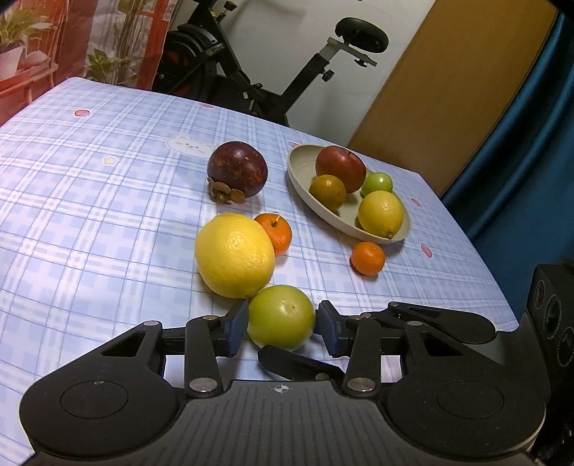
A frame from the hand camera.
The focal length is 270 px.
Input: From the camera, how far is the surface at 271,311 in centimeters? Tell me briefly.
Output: I'd say 14.8 cm.
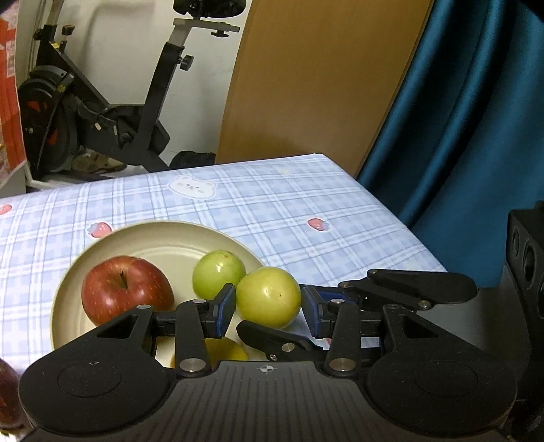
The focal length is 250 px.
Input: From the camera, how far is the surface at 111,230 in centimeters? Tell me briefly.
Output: I'd say 24.2 cm.
